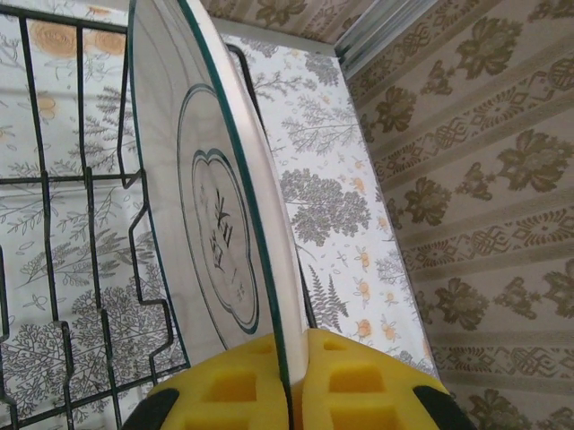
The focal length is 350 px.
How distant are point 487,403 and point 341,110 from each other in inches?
16.51

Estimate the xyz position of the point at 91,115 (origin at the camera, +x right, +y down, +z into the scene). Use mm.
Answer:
(-167, -84, 292)

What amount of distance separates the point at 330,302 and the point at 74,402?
23.6 cm

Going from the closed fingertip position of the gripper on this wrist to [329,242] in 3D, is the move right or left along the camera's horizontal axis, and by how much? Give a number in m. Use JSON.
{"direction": "right", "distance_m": 0.043}

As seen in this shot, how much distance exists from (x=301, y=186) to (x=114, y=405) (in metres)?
0.262

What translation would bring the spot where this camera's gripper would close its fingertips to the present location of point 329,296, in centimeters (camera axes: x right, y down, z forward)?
(4.1, 5.0, 27.7)

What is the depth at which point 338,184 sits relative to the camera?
426 mm

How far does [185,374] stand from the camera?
68 mm

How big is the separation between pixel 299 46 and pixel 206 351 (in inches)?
16.85

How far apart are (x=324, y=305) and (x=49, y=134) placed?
11.34 inches

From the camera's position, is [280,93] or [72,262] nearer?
[72,262]

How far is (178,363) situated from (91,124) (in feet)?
0.681

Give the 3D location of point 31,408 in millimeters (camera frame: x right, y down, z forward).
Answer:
(-163, 123, 219)

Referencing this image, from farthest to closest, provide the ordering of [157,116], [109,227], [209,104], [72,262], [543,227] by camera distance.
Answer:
1. [543,227]
2. [109,227]
3. [72,262]
4. [157,116]
5. [209,104]

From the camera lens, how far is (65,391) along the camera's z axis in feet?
0.727

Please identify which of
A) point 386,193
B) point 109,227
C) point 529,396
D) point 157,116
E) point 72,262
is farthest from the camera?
point 386,193

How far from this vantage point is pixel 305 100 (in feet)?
1.438

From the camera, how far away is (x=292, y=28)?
1.570 ft

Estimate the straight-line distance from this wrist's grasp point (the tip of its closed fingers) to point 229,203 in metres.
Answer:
0.054

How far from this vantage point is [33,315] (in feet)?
0.765

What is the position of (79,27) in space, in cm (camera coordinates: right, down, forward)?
(-11.6, -10.4, 19.2)

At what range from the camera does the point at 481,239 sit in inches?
16.62

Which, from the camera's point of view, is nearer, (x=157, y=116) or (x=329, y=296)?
(x=157, y=116)

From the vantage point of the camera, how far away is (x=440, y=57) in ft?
1.444

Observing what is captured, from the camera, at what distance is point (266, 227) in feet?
0.199

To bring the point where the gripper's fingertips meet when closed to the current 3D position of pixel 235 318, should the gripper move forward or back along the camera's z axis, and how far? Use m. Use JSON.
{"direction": "forward", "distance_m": 0.053}

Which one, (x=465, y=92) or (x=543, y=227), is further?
(x=465, y=92)
